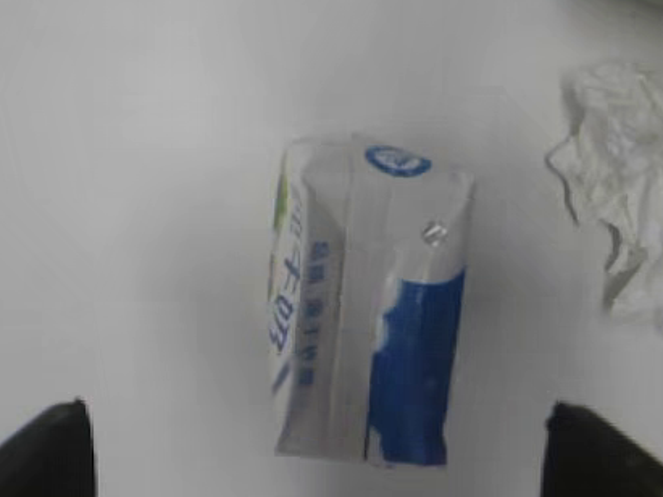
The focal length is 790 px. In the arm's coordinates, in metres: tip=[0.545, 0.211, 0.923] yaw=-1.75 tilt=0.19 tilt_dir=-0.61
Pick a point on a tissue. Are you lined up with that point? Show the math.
Tissue: pixel (620, 163)
Going straight down, the gripper lands at: (296, 353)
Gap right in the picture ≈ 0.104 m
Gap up in the picture ≈ 0.037 m
Picture right, in the arm's axes = (cos(yaw), sin(yaw)) = (cos(-1.75), sin(-1.75)) = (-0.178, -0.984)
Picture up, in the arm's axes = (-sin(yaw), cos(yaw)) = (0.984, -0.178)
Move = gap right × picture right + gap up × picture up = 0.104 × (-0.178, -0.984) + 0.037 × (0.984, -0.178) = (0.018, -0.109) m
Goal = tip + move = (0.545, 0.211) + (0.018, -0.109) = (0.563, 0.102) m
Distance to move = √(0.018² + (-0.109)²) = 0.110 m
Lined up (within 0.02 m)? 0.110 ≥ 0.02, so no
